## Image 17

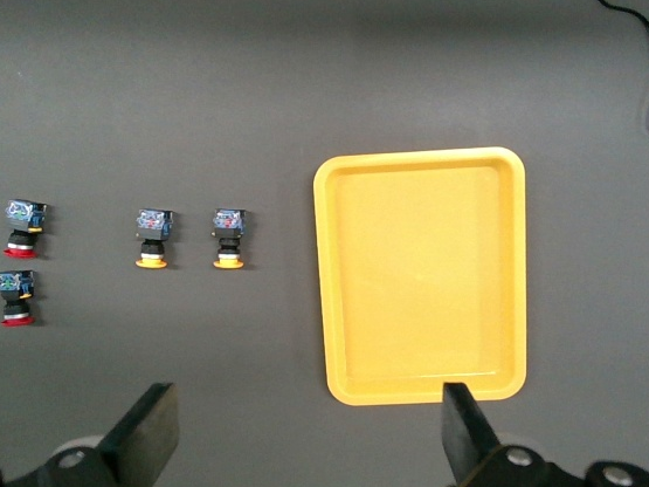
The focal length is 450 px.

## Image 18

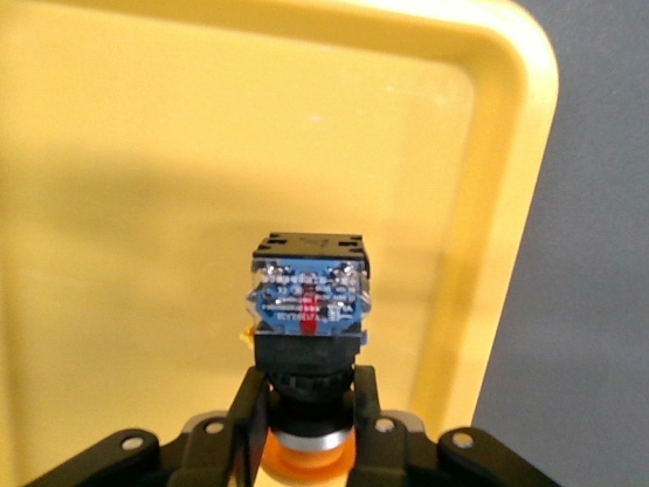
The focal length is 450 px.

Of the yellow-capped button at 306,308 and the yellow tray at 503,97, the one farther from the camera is the yellow tray.
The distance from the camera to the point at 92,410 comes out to 246 millimeters.
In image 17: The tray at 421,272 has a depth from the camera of 609 millimeters.
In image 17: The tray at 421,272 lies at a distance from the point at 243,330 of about 261 millimeters.
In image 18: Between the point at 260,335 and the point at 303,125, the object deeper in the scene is the point at 303,125.
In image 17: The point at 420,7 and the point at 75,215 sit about 544 millimeters from each other.
